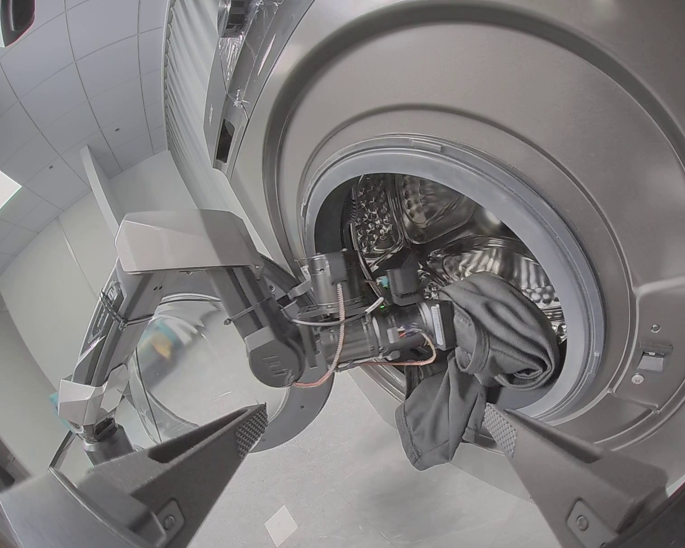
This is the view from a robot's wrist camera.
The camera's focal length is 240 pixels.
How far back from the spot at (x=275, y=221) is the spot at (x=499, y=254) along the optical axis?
3.1 inches more distance.
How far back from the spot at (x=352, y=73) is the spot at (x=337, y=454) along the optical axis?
18.2 inches more distance.
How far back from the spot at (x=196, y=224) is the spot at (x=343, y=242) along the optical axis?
4.9 inches more distance.
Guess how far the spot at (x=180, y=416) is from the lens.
Its depth is about 15.0 inches.
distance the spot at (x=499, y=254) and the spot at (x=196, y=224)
roughly 19.6 inches
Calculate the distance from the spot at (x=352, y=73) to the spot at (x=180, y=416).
Roughly 23.1 inches.
